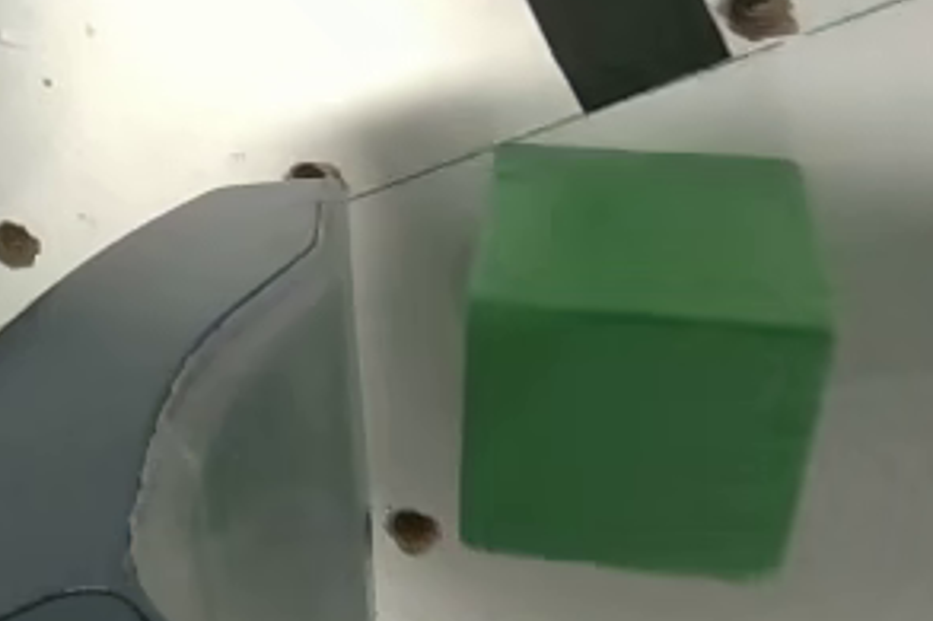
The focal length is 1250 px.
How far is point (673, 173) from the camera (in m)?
0.163
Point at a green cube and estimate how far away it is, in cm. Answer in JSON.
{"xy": [644, 361], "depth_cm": 13.8}
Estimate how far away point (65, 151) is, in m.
0.186
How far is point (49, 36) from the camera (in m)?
0.176
